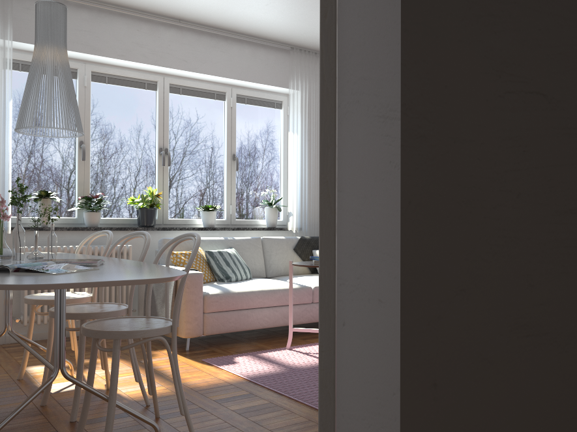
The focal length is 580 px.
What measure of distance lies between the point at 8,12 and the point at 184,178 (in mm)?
2108

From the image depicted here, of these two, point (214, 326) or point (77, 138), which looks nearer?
point (214, 326)

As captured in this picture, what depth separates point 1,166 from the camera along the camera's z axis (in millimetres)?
4586

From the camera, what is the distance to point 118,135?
5.47m

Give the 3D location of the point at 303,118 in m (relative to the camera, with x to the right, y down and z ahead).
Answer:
(0.16, -1.06, 6.29)

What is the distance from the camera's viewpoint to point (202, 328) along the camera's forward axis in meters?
4.42

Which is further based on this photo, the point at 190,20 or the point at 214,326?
the point at 190,20

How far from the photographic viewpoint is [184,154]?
19.2 feet

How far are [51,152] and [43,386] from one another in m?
3.31

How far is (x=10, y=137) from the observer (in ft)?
15.2

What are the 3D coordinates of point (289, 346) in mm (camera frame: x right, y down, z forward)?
(10, 999, 4404)

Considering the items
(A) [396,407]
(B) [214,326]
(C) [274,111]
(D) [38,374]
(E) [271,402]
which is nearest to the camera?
(A) [396,407]

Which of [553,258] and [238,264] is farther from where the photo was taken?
[238,264]

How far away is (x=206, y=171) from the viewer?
6.00 meters

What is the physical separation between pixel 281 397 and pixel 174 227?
8.72ft

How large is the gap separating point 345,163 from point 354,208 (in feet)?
0.17

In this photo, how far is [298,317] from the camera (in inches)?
194

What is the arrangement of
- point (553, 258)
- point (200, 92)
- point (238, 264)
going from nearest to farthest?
1. point (553, 258)
2. point (238, 264)
3. point (200, 92)

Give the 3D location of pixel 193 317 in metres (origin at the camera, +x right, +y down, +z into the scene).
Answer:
(-0.72, 0.77, 4.36)

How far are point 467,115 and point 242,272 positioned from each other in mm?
4561

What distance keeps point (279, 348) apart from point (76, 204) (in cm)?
229

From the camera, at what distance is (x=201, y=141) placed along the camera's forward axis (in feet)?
19.6

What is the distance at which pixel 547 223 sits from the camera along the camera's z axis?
0.74 m
